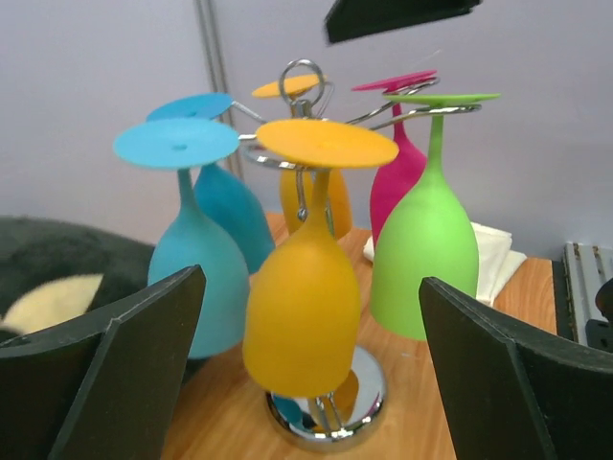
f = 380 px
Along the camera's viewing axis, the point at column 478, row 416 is 9.5 cm out.
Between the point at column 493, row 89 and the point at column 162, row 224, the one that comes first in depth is the point at column 493, row 89.
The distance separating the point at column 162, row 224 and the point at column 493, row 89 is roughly 67.5 cm.
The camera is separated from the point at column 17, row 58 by 50.6 cm.
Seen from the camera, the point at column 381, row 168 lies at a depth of 38.2 cm.
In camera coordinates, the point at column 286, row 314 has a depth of 22.3 cm.
